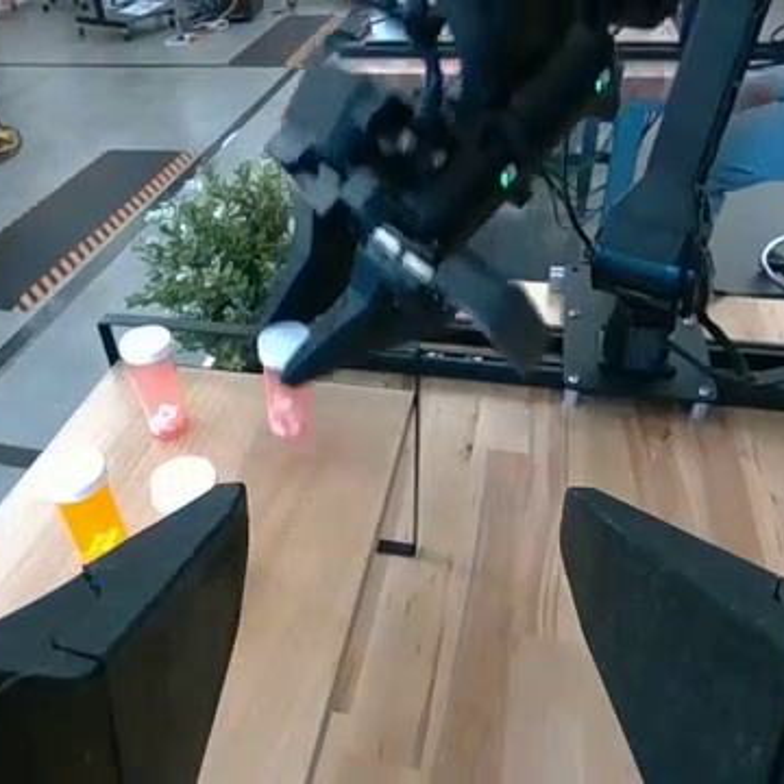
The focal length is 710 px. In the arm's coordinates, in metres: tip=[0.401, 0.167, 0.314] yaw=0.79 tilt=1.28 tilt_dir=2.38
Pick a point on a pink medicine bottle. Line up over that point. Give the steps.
Pink medicine bottle: pixel (290, 406)
Spot straight below the gripper: below the picture
Error right in the picture ≈ -0.058 m
Error up in the picture ≈ 0.238 m
Picture right, in the arm's axes = (cos(yaw), sin(yaw)) = (cos(0.79), sin(0.79)) = (0.704, 0.710)
Picture up, in the arm's axes = (-sin(yaw), cos(yaw)) = (-0.710, 0.704)
Move = error right × picture right + error up × picture up = -0.058 × (0.704, 0.710) + 0.238 × (-0.710, 0.704) = (-0.210, 0.126) m
New position = tip + move = (0.401, 0.167) + (-0.210, 0.126) = (0.191, 0.293) m
Distance to move = √((-0.210)² + 0.126²) = 0.245 m
Lined up to begin with (within 0.02 m)? 0.245 ≥ 0.02, so no
